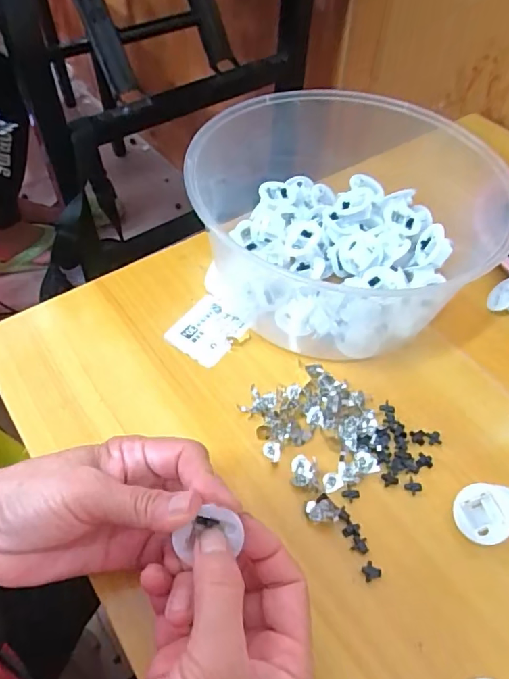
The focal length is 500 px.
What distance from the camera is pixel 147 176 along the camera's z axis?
4.442 ft

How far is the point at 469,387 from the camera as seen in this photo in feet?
1.204

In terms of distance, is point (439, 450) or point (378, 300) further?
point (378, 300)

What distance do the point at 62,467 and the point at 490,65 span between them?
0.647 metres

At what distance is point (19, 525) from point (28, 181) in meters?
1.221

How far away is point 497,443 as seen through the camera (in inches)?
13.30

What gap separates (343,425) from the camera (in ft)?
1.108

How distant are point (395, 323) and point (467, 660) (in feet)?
0.720

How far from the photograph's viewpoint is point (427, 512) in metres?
0.307

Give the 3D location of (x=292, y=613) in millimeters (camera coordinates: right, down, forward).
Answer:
(17, 124, 222)

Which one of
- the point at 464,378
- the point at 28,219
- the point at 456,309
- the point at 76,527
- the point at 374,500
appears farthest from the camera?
the point at 28,219

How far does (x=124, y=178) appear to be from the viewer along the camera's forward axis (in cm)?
136.9

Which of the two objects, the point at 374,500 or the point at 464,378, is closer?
the point at 374,500

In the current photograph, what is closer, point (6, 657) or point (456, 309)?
point (6, 657)

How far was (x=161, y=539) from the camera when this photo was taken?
269mm

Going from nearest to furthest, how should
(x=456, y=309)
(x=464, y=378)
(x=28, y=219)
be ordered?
(x=464, y=378), (x=456, y=309), (x=28, y=219)

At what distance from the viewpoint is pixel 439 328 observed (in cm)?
39.3

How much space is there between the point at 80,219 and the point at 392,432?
18.64 inches

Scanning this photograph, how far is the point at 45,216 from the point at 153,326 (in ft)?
2.876

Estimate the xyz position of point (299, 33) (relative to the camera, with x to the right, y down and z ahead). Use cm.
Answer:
(8.7, -59.7, 98.2)

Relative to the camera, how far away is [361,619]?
26.9 centimetres

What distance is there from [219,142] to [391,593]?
398 mm

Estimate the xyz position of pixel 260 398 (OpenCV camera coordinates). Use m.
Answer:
(0.004, 0.042, 0.347)
